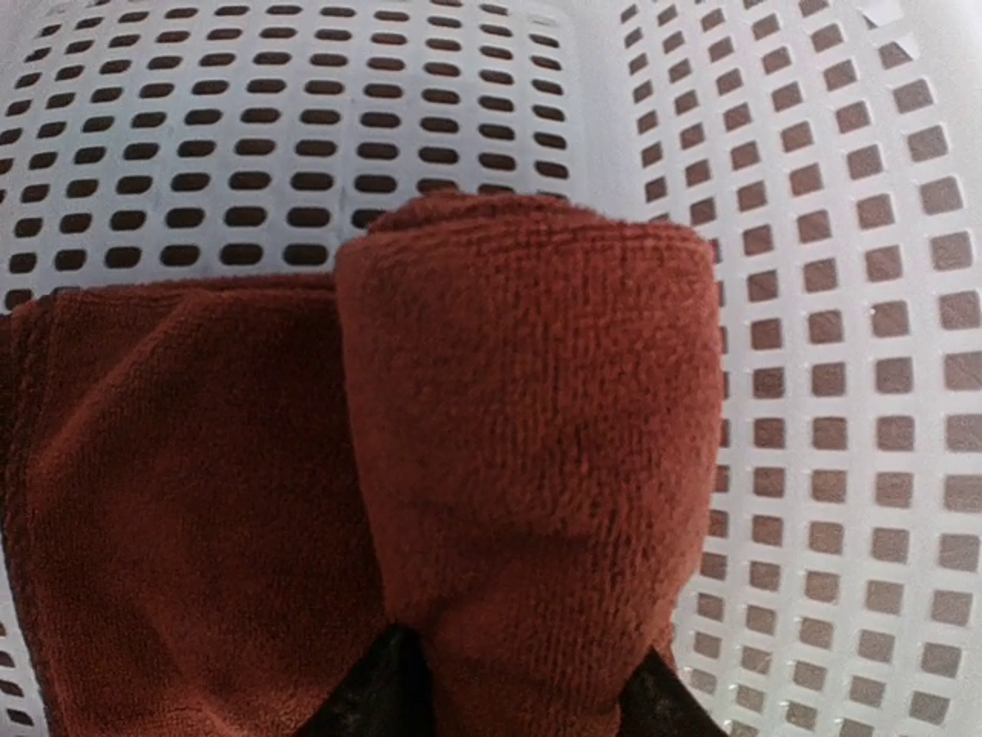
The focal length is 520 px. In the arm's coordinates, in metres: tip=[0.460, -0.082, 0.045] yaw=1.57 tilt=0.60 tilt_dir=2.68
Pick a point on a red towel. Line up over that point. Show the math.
Red towel: pixel (530, 356)
Where the gripper would land: (509, 652)
Offset right in the image ≈ -0.007 m (measured in the arm's xy plane; from this camera angle, the point appears right of the landing spot)
Offset up in the image ≈ 0.053 m
Image right, in the arm's axes = (cos(yaw), sin(yaw)) = (cos(1.57), sin(1.57)) = (0.001, 1.000)
Image up, in the arm's axes = (-sin(yaw), cos(yaw)) = (-1.000, 0.001)
Move = offset right · image right + offset up · image up = -0.007 · (0.001, 1.000) + 0.053 · (-1.000, 0.001) = (-0.053, -0.007) m
Goal = tip + move = (0.460, -0.082) + (-0.053, -0.007) = (0.407, -0.089) m
Distance to move = √((-0.053)² + (-0.007)²) = 0.053 m
Lined up to begin with (within 0.02 m)? 0.053 ≥ 0.02, so no
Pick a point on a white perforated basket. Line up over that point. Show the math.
White perforated basket: pixel (186, 138)
Where the gripper would land: (509, 652)
Offset right in the image ≈ -0.080 m
Offset up in the image ≈ 0.116 m
Image right, in the arm's axes = (cos(yaw), sin(yaw)) = (cos(1.57), sin(1.57)) = (0.001, 1.000)
Image up, in the arm's axes = (-sin(yaw), cos(yaw)) = (-1.000, 0.001)
Move = offset right · image right + offset up · image up = -0.080 · (0.001, 1.000) + 0.116 · (-1.000, 0.001) = (-0.116, -0.080) m
Goal = tip + move = (0.460, -0.082) + (-0.116, -0.080) = (0.344, -0.162) m
Distance to move = √((-0.116)² + (-0.080)²) = 0.141 m
Lined up to begin with (within 0.02 m)? 0.141 ≥ 0.02, so no
